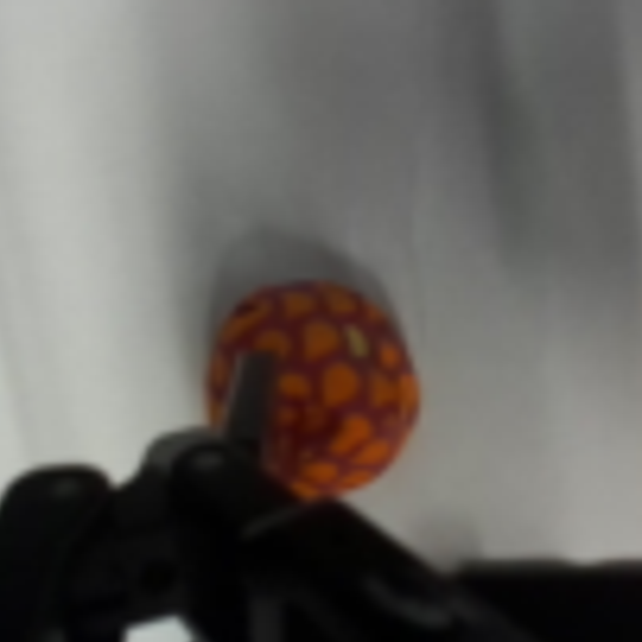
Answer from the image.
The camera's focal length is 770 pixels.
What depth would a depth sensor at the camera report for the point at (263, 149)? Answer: Close to 251 mm.
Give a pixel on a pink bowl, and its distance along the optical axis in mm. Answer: I can't find the pink bowl in this picture.
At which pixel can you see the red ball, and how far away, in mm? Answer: (314, 384), 218 mm
